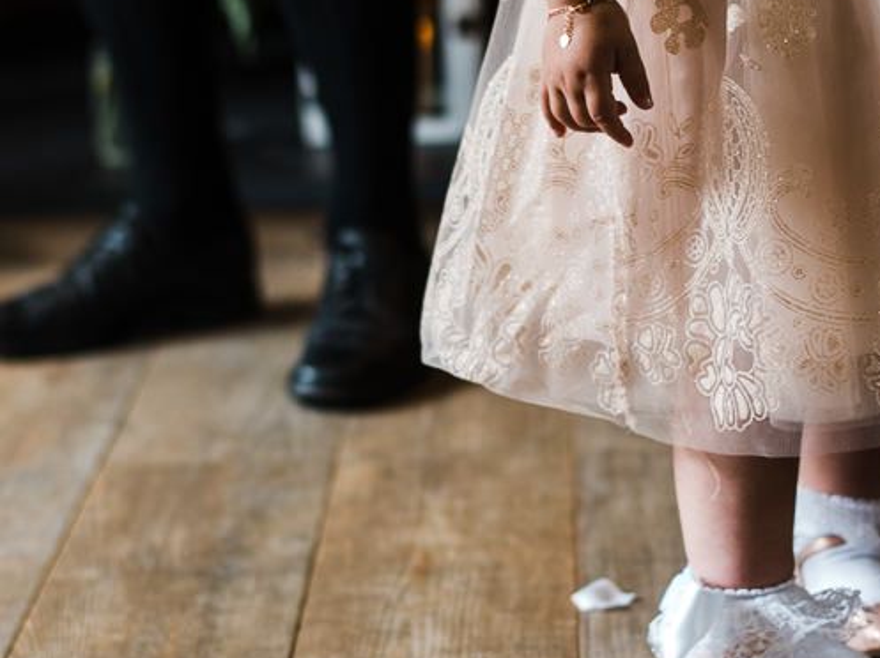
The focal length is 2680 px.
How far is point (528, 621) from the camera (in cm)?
147.4
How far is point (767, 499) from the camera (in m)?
1.355
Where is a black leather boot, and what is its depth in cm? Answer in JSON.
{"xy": [365, 324], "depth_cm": 182.1}
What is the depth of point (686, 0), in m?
1.270
